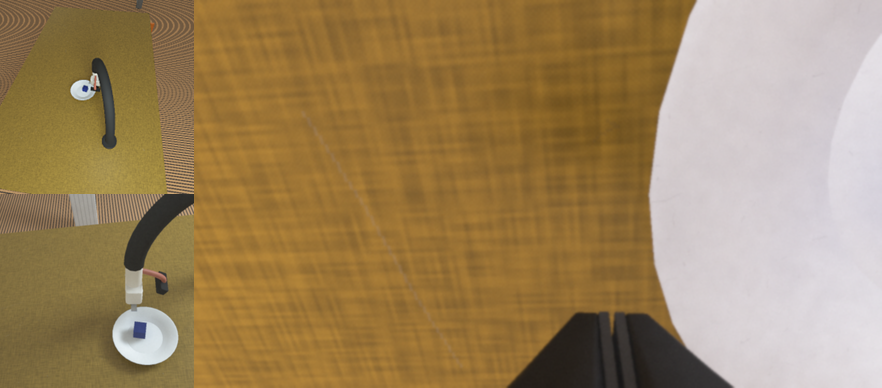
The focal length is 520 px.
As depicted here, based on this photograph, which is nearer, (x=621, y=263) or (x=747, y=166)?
(x=747, y=166)

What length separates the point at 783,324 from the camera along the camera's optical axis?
11.7 cm

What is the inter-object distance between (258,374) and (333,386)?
23 millimetres

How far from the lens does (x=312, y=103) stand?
0.12 meters

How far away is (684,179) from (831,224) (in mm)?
45

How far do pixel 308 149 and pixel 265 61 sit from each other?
0.069 feet

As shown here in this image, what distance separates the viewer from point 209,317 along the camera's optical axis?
0.15m

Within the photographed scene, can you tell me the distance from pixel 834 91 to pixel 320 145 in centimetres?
10.9

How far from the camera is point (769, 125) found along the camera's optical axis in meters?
0.10

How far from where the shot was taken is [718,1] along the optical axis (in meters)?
0.08

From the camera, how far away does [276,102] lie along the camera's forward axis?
115mm

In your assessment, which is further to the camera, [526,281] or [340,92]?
[526,281]

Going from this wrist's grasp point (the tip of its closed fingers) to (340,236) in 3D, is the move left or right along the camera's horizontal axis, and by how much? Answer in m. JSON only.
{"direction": "left", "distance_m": 0.063}

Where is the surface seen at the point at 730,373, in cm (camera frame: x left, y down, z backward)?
(-4.2, 3.9, -11.4)

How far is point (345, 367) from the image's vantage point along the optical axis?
6.09 inches

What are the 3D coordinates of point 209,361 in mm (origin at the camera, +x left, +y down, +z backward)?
(100, 51, -158)

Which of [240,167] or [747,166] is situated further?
[240,167]

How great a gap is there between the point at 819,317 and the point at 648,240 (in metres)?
0.04

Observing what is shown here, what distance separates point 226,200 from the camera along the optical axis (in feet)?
0.42

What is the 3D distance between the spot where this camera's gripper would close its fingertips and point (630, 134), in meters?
0.04

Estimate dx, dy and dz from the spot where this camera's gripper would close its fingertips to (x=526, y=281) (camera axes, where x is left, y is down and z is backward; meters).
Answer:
(0.016, -0.003, -0.041)

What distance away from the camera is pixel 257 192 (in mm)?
127

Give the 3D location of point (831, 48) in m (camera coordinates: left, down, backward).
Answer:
(-0.053, -0.026, -0.093)

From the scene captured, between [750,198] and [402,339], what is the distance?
101mm
